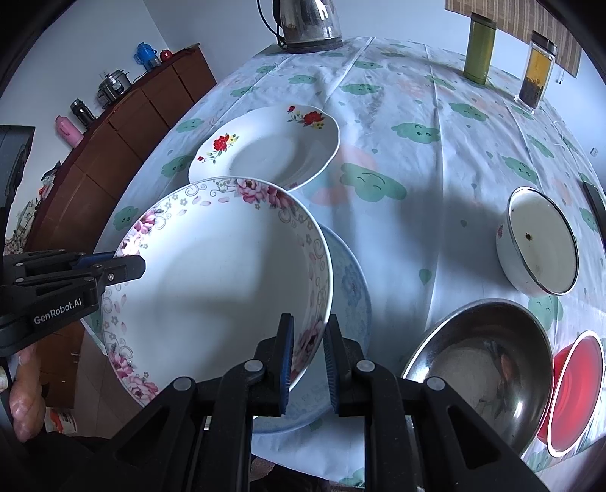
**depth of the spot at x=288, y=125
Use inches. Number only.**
10.3

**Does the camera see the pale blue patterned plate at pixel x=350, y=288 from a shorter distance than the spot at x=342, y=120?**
Yes

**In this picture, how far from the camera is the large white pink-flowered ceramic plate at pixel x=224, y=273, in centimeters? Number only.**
16.4

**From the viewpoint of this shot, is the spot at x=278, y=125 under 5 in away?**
No

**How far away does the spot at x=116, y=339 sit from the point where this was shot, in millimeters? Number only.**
124

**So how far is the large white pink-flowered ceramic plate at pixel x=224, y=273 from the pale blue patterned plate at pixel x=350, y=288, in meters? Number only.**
0.092

